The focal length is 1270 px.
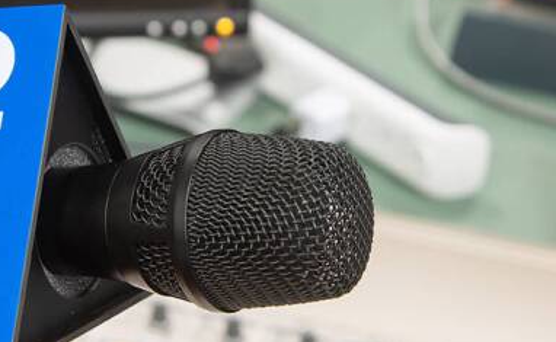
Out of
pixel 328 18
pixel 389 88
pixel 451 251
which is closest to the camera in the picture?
pixel 451 251

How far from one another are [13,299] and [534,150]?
0.67m

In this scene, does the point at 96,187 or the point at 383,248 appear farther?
the point at 383,248

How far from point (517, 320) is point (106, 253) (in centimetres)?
43

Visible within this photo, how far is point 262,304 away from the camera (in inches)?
15.3

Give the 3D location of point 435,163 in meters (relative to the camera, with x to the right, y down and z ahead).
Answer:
(0.11, -0.01, 0.88)

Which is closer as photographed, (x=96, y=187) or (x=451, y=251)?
(x=96, y=187)

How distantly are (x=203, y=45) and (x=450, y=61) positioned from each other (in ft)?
0.70

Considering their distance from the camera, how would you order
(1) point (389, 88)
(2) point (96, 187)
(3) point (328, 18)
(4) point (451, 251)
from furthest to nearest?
(3) point (328, 18)
(1) point (389, 88)
(4) point (451, 251)
(2) point (96, 187)

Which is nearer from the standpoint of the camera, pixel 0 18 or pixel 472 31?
pixel 0 18

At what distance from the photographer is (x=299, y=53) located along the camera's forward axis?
3.15 feet

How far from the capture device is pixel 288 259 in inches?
14.6

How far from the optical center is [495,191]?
92cm

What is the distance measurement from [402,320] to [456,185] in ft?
0.56

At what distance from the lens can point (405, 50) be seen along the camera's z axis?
108 centimetres

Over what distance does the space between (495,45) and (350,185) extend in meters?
0.68

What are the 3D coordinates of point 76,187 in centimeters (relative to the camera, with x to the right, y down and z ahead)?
(-6, 0, 39)

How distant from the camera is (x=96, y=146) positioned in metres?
0.42

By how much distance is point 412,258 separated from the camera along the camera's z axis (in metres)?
0.77

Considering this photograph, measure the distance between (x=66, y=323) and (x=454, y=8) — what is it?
79cm

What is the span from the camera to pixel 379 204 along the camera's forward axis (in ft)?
2.96

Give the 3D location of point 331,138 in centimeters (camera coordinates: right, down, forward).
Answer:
(4, -2, 90)

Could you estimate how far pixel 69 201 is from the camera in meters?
0.39
